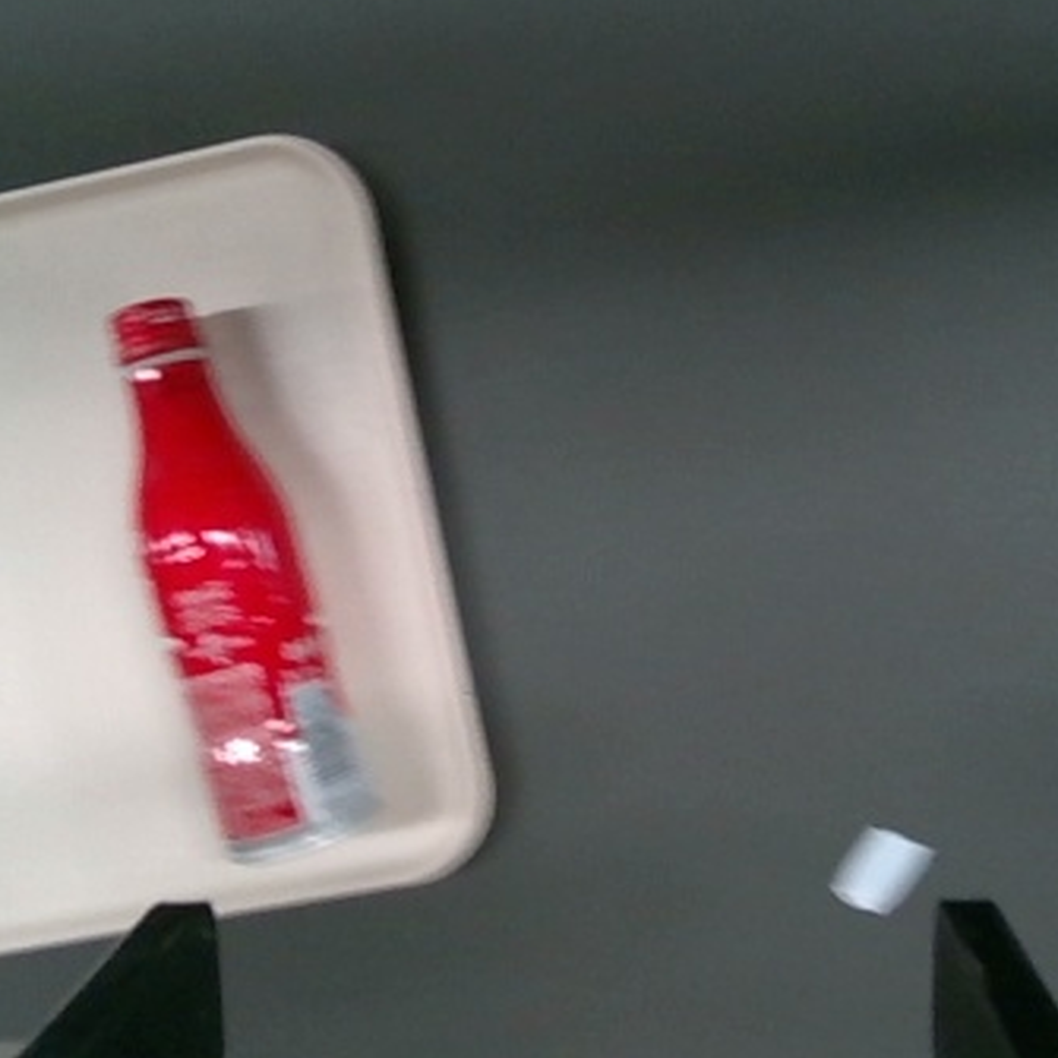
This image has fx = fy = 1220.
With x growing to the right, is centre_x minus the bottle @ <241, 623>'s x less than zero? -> no
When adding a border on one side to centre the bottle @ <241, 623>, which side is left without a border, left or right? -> right
